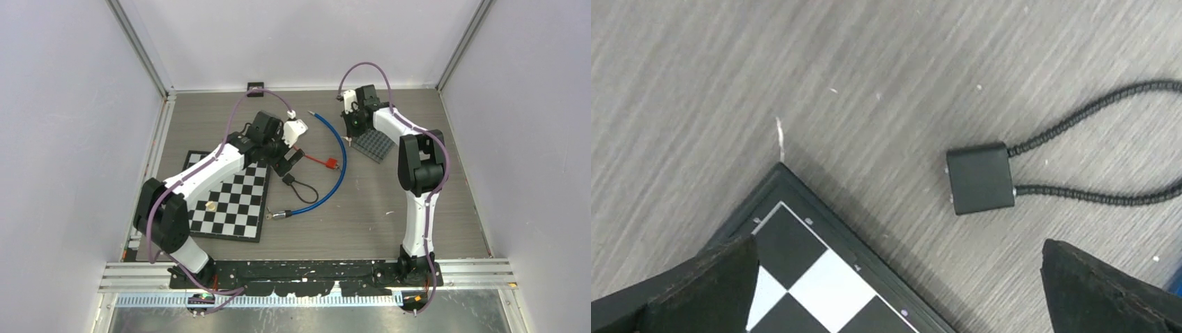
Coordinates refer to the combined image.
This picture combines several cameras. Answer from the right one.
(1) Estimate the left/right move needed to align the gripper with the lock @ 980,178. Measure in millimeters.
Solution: 41 mm to the right.
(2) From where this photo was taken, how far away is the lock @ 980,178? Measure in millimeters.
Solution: Around 246 mm.
